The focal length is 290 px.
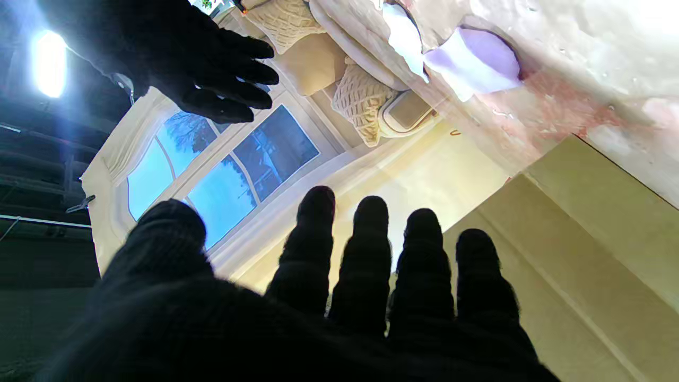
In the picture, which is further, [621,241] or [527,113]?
[527,113]

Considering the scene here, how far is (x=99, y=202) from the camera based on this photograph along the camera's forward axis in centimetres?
104.0

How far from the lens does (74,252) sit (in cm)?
243.7

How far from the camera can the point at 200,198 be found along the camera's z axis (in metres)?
0.876

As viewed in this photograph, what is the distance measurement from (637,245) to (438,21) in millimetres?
269

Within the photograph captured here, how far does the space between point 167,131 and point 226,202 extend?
1.311 ft

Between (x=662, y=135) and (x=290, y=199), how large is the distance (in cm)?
68.0

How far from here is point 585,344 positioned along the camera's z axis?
0.208 metres

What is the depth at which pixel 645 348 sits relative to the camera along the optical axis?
0.192 metres

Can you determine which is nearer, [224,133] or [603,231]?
[603,231]

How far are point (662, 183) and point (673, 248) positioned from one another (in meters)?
0.046

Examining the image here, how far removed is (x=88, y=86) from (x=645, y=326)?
4180 mm

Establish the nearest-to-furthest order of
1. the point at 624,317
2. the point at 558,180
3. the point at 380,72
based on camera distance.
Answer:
the point at 624,317 → the point at 558,180 → the point at 380,72

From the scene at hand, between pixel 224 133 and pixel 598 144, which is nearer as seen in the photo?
pixel 598 144

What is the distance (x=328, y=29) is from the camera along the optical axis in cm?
89.5

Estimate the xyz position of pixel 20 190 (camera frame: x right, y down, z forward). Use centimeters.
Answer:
(-260.2, 2.8, 229.6)

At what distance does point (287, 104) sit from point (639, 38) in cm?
79.6

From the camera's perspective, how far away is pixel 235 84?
0.255 metres

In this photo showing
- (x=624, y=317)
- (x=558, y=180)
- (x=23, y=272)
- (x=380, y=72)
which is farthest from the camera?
(x=23, y=272)

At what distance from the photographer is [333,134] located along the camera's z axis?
0.786m

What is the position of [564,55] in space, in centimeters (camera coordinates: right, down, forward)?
(15.1, -8.9, 19.4)

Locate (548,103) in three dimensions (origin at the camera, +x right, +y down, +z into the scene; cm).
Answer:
(18.1, -7.3, 25.3)

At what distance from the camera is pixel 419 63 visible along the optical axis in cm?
46.3
